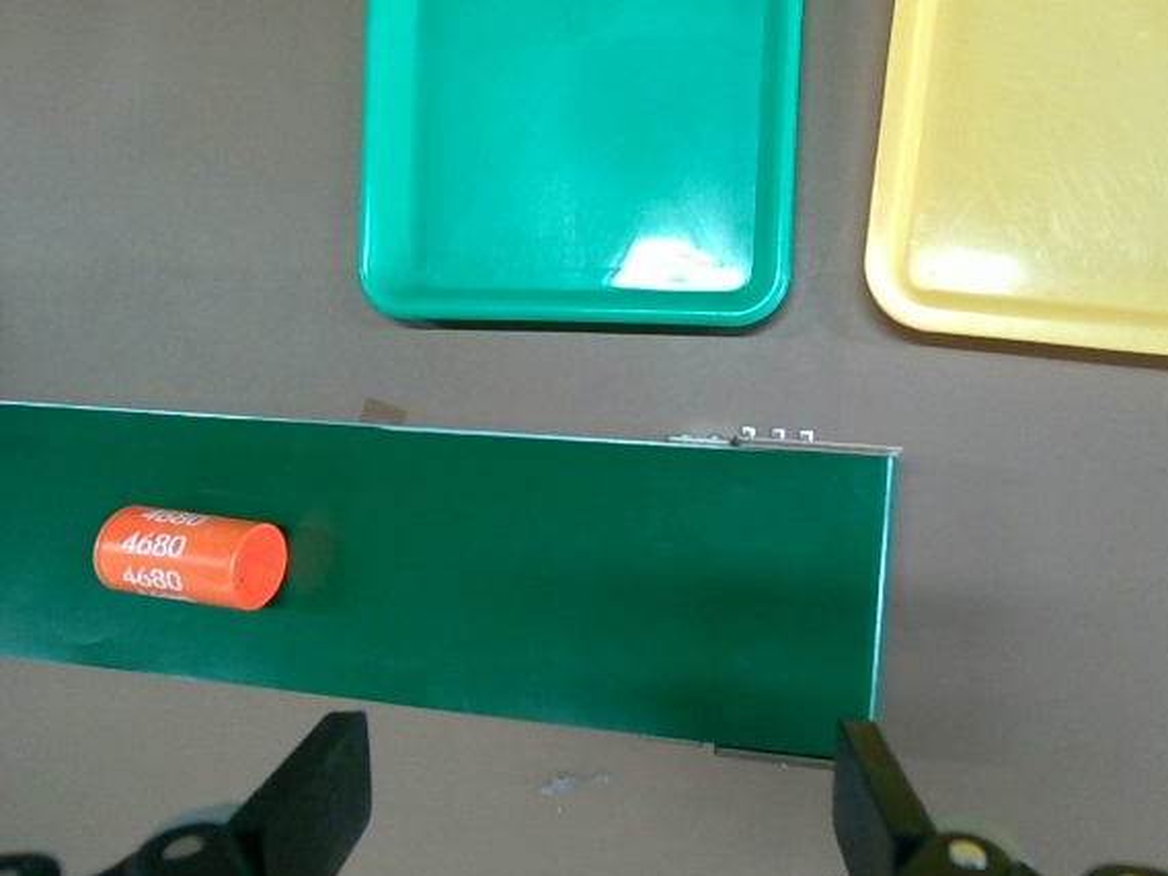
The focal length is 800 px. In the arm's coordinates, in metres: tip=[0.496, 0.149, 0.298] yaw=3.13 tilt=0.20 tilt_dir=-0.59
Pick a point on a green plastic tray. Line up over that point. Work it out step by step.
Green plastic tray: at (581, 113)
Going straight down, the gripper lands at: (717, 563)
Error right in the image ≈ -0.081 m
Error up in the image ≈ 0.256 m
Image right, in the arm's axes = (cos(yaw), sin(yaw)) = (cos(3.13), sin(3.13)) = (-1.000, 0.012)
Image up, in the arm's axes = (-sin(yaw), cos(yaw)) = (-0.012, -1.000)
Move = error right · image right + error up · image up = -0.081 · (-1.000, 0.012) + 0.256 · (-0.012, -1.000) = (0.078, -0.257) m
New position = tip + move = (0.496, 0.149) + (0.078, -0.257) = (0.574, -0.108) m
Length of the move = √(0.078² + (-0.257)²) = 0.269 m
Already lined up (within 0.02 m)? 0.269 ≥ 0.02, so no
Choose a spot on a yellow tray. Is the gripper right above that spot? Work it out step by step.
Yellow tray: at (1097, 156)
Going straight down, the gripper lands at: (717, 563)
Error right in the image ≈ 0.203 m
Error up in the image ≈ 0.210 m
Image right, in the arm's axes = (cos(yaw), sin(yaw)) = (cos(3.13), sin(3.13)) = (-1.000, 0.012)
Image up, in the arm's axes = (-sin(yaw), cos(yaw)) = (-0.012, -1.000)
Move = error right · image right + error up · image up = 0.203 · (-1.000, 0.012) + 0.210 · (-0.012, -1.000) = (-0.206, -0.208) m
New position = tip + move = (0.496, 0.149) + (-0.206, -0.208) = (0.290, -0.059) m
Length of the move = √((-0.206)² + (-0.208)²) = 0.293 m
Lined up (within 0.02 m)? 0.293 ≥ 0.02, so no
